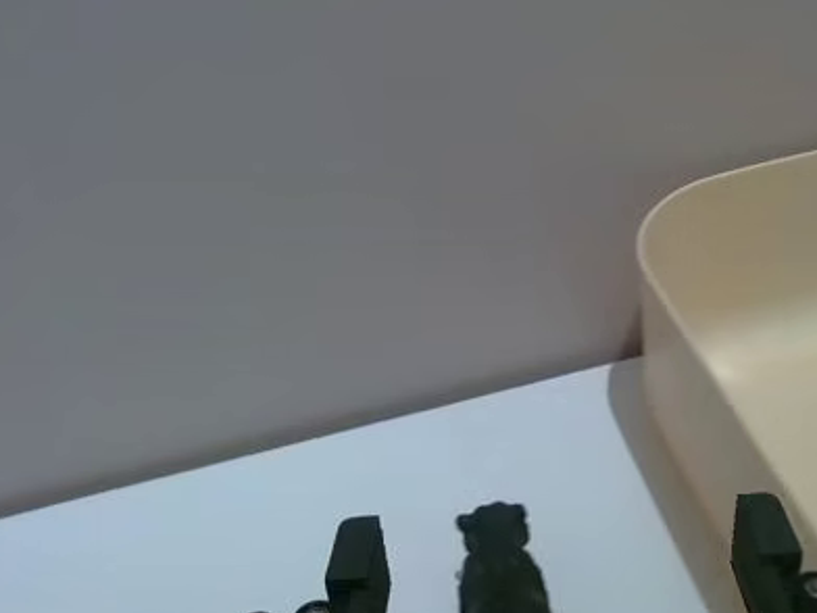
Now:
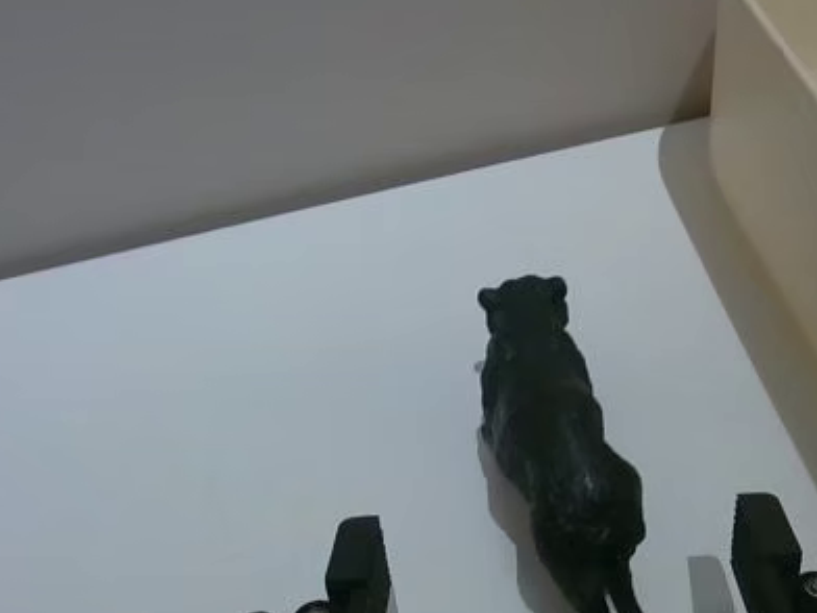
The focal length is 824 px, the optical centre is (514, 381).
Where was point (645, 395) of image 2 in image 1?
[589, 599]
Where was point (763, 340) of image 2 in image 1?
[689, 547]
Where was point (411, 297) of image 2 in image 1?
[389, 517]
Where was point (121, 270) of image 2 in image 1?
[139, 499]
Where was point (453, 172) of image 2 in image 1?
[424, 406]
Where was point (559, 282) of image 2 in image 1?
[520, 508]
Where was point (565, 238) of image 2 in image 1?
[520, 462]
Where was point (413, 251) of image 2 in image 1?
[391, 477]
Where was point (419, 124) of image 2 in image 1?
[396, 370]
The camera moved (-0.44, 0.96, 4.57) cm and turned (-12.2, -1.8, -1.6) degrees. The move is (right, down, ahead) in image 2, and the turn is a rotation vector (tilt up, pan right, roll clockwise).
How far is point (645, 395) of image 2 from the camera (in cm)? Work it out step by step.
Same point in image 1: (589, 599)
Lens distortion: small
With the camera's turn undone = (589, 599) rotated by (12.2, 1.8, 1.6) degrees = (609, 421)
Disparity in x = 609 - 645 = -36 px
Pixels from centre = 609 - 514 = 95 px
Depth = (focal length · move right - pixels from centre · move ahead) / disparity = (824 · (-0.44) - 95 · 4.57) / (-36) = (-362.56 - 434.15) / (-36) = -796.71 / (-36) = 22.1 cm
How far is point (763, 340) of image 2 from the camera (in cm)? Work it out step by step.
Same point in image 1: (689, 547)
Lens distortion: small
With the camera's turn undone = (689, 547) rotated by (12.2, 1.8, 1.6) degrees = (710, 375)
Disparity in x = 710 - 763 = -53 px
Pixels from centre = 710 - 514 = 196 px
Depth = (focal length · move right - pixels from centre · move ahead) / disparity = (824 · (-0.44) - 196 · 4.57) / (-53) = (-362.56 - 895.72) / (-53) = -1258.28 / (-53) = 23.7 cm
